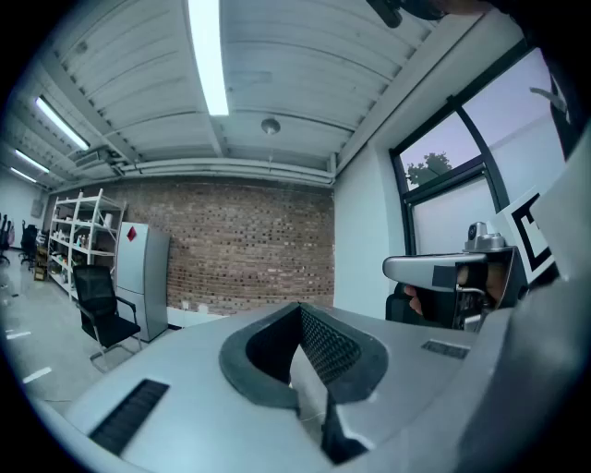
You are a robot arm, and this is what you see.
Prompt: How far off is the point at <365, 111> from whoever took this picture? (Unit: m)
Response: 1.18

Prompt: Is the point at <382, 226> or is the point at <305, 210> the farther one from the camera?
Response: point at <305, 210>

Prompt: What's the depth of the point at <186, 189> in this frame? (Unit: m)
Response: 1.82

Prompt: Need the closer of the point at <393, 133> and the point at <233, 226> to the camera.
Response: point at <393, 133>

Prompt: What's the distance to the point at <236, 249> from the camera position? (Unit: m)
Response: 1.88

Prompt: How far is the point at <233, 226> away from the point at <305, 210>? (Unit: m)
Response: 1.13

Prompt: If you stretched a string from the point at <393, 133> straight to the point at <236, 249>, how long would it be? (Unit: m)
Response: 2.43

